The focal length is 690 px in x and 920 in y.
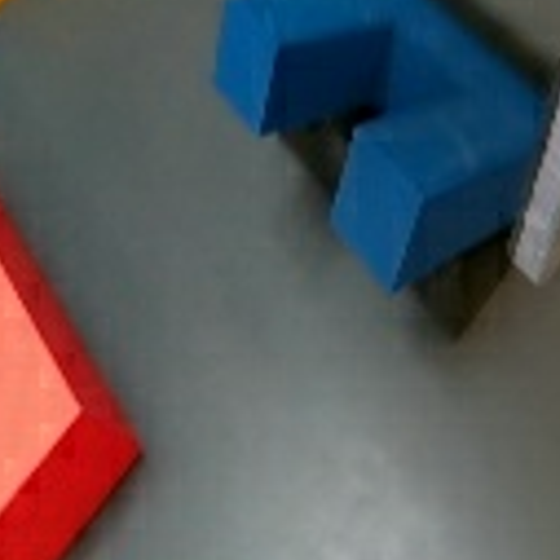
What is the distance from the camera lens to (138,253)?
342 mm

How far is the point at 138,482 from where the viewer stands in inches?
12.06

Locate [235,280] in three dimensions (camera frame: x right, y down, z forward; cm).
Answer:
(-2.0, 0.0, 32.3)

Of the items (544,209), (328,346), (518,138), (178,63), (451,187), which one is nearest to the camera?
(544,209)

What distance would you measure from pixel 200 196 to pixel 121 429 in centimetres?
9.4

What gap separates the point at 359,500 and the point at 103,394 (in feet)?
0.377

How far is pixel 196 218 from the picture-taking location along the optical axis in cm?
33.9

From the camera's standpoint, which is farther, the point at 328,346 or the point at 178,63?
the point at 178,63

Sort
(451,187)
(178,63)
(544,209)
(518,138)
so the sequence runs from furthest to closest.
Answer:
(178,63) > (518,138) > (451,187) > (544,209)

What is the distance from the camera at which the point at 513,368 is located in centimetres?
27.3

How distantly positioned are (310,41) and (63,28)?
0.214m

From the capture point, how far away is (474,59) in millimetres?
273

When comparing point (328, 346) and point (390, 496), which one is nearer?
point (390, 496)

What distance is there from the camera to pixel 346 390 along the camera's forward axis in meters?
0.291

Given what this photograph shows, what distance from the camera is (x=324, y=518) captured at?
278mm

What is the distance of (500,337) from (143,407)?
0.157m

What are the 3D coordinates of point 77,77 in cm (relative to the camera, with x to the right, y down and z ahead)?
(-11.2, -8.5, 39.0)

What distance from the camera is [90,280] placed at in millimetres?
346

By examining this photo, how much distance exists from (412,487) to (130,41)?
24.0cm

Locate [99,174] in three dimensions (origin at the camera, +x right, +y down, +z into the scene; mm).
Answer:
(-93, -42, 365)

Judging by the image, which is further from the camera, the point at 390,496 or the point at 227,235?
the point at 227,235

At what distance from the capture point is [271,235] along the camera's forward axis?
1.062 ft

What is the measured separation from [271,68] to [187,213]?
113 millimetres
